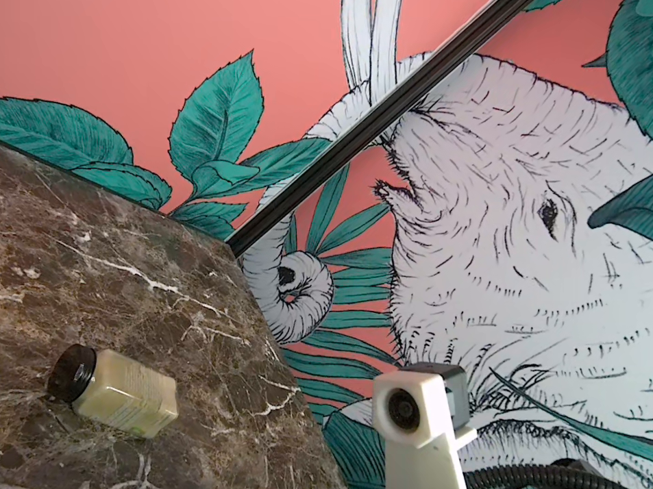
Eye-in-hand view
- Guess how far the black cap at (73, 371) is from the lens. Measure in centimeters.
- roughly 36.3 cm
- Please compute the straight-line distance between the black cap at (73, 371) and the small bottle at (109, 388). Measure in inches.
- roughly 1.2 in
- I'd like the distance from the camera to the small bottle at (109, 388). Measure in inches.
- roughly 14.7 in
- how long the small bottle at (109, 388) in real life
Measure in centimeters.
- roughly 11.0 cm
